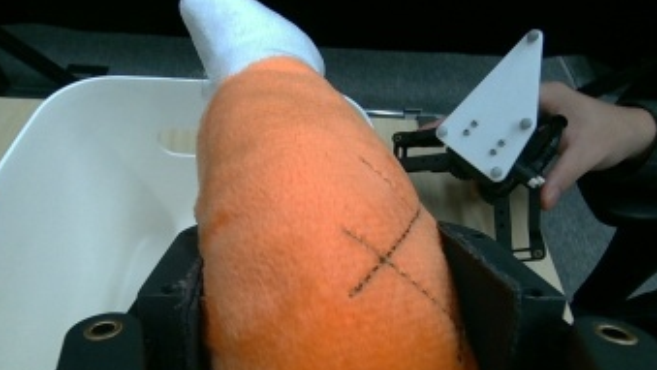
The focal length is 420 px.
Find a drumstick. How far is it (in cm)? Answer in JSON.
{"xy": [318, 266], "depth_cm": 7.1}
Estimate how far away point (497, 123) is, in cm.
26.1
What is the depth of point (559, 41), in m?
1.486
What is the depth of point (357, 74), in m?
1.529
